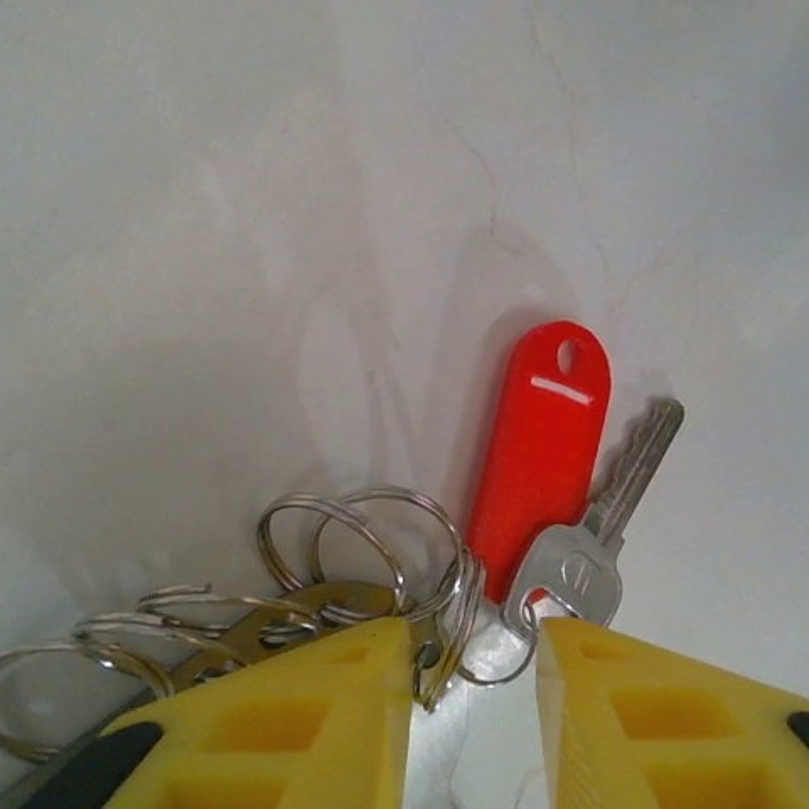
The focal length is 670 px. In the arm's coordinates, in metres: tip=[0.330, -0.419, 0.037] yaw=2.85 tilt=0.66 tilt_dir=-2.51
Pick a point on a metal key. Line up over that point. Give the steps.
Metal key: at (570, 563)
Where the gripper would land: (442, 628)
Gap right in the picture ≈ 0.024 m
Gap up in the picture ≈ 0.008 m
Picture right, in the arm's axes = (cos(yaw), sin(yaw)) = (cos(2.85), sin(2.85)) = (-0.958, 0.287)
Picture up, in the arm's axes = (-sin(yaw), cos(yaw)) = (-0.287, -0.958)
Move = gap right · picture right + gap up · picture up = 0.024 · (-0.958, 0.287) + 0.008 · (-0.287, -0.958) = (-0.025, -0.001) m
Goal = tip + move = (0.330, -0.419) + (-0.025, -0.001) = (0.305, -0.420) m
Distance to move = √((-0.025)² + (-0.001)²) = 0.025 m
Lined up to begin with (within 0.02 m)? 0.025 ≥ 0.02, so no
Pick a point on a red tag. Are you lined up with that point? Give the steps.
Red tag: at (555, 391)
Where the gripper would land: (442, 628)
Gap right in the picture ≈ 0.018 m
Gap up in the picture ≈ 0.037 m
Picture right, in the arm's axes = (cos(yaw), sin(yaw)) = (cos(2.85), sin(2.85)) = (-0.958, 0.287)
Picture up, in the arm's axes = (-sin(yaw), cos(yaw)) = (-0.287, -0.958)
Move = gap right · picture right + gap up · picture up = 0.018 · (-0.958, 0.287) + 0.037 · (-0.287, -0.958) = (-0.028, -0.030) m
Goal = tip + move = (0.330, -0.419) + (-0.028, -0.030) = (0.302, -0.449) m
Distance to move = √((-0.028)² + (-0.030)²) = 0.041 m
Lined up (within 0.02 m)? 0.041 ≥ 0.02, so no
